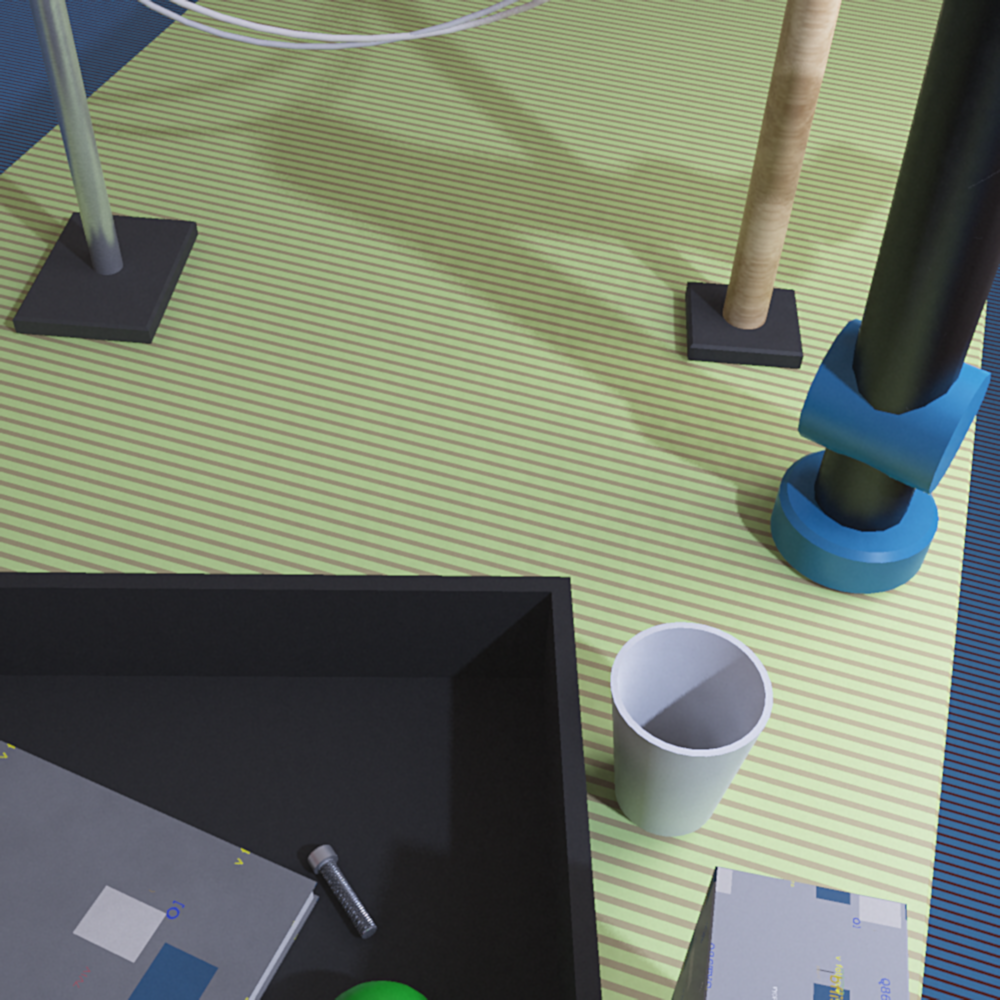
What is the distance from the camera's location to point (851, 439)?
2.149ft

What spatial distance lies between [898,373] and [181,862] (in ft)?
1.348

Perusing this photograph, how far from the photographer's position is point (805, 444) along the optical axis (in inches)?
31.57

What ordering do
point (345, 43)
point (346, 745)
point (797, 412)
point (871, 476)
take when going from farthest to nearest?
1. point (797, 412)
2. point (345, 43)
3. point (871, 476)
4. point (346, 745)

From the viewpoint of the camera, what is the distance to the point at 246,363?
0.837m

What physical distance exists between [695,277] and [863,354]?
31.0 centimetres

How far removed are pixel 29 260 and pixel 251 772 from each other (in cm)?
47.4

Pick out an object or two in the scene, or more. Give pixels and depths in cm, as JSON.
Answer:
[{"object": "bolt", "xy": [341, 888], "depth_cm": 57.0}]

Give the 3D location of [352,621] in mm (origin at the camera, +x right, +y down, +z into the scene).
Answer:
(-74, 61, 627)

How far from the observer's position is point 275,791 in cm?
61.3

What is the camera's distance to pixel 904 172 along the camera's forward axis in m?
0.543

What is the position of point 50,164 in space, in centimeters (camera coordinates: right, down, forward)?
(-35.7, -26.6, 99.5)

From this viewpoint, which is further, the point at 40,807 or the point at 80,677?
the point at 80,677

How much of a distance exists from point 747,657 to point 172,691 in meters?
0.295

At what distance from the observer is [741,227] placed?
81.4 cm

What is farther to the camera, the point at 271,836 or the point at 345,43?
the point at 345,43

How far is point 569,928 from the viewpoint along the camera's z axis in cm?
50.6

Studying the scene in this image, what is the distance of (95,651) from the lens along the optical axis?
0.641m
